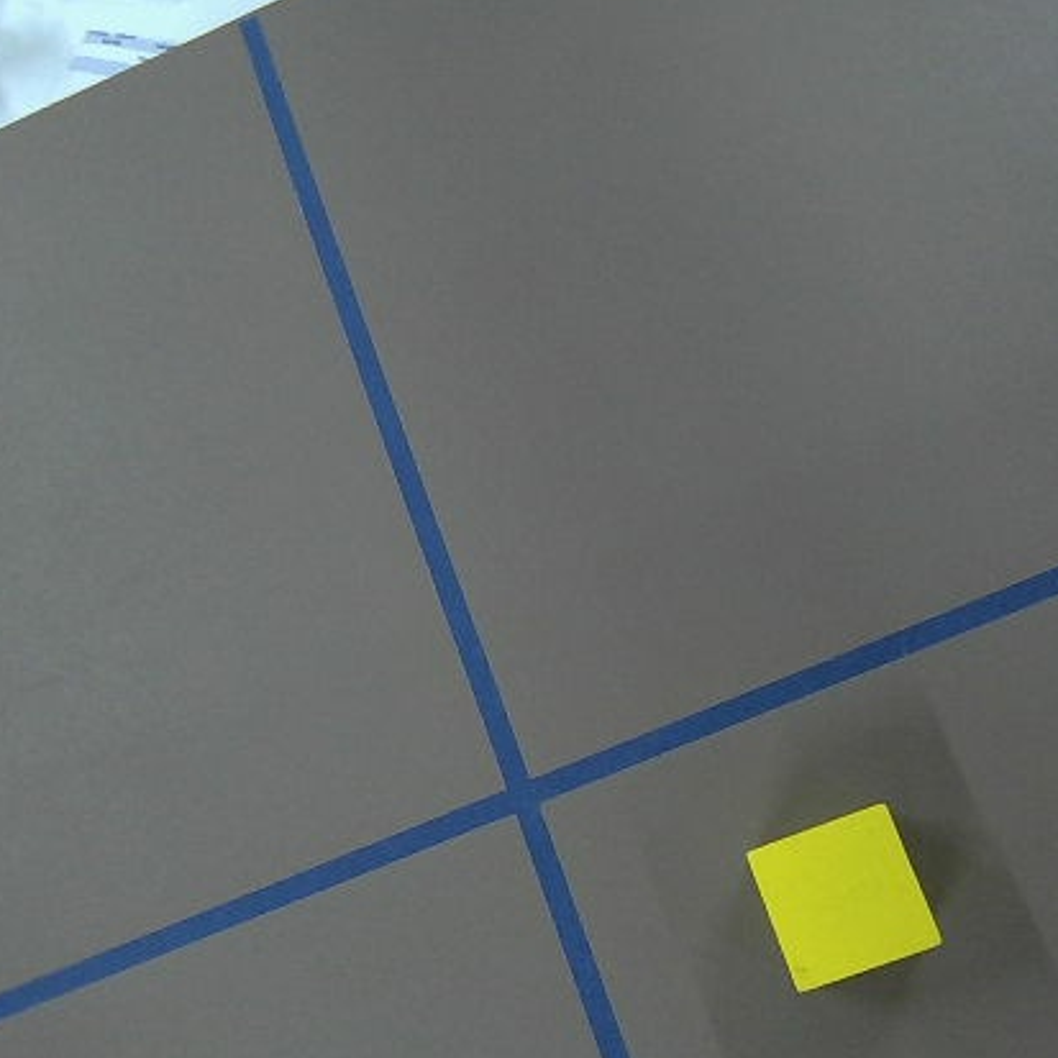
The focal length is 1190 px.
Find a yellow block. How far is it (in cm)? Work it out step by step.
Pixel: (838, 885)
Opposite edges: (817, 828), (870, 967)
Apparent span = √((870 − 817)² + (967 − 828)²) = 149 px
Real span ≈ 4.8 cm
Distance = focal length × real span ÷ apparent span = 1190 × 4.8 ÷ 149 = 38.3 cm
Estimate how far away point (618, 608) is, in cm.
48.4
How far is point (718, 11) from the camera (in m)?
0.53
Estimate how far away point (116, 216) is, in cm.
56.3
